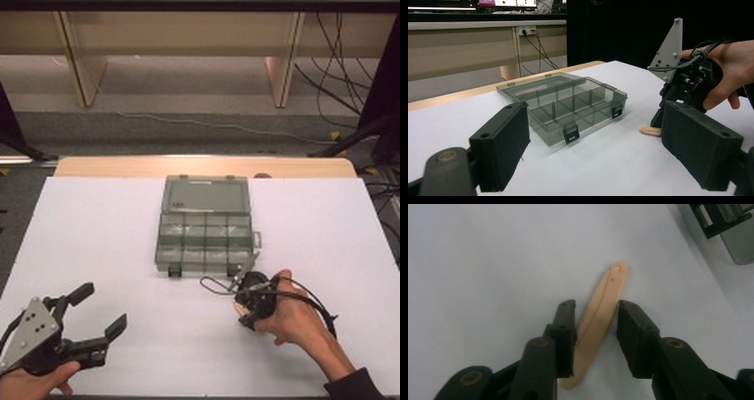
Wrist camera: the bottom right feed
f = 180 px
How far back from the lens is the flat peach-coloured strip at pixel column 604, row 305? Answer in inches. Estimated at 4.2 inches.
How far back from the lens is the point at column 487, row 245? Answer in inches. Estimated at 4.3 inches.
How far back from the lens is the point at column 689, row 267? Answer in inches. Estimated at 4.4 inches.
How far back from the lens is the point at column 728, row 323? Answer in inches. Estimated at 4.5 inches.
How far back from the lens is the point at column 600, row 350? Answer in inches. Estimated at 4.4 inches.
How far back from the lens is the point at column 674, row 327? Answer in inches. Estimated at 4.5 inches.
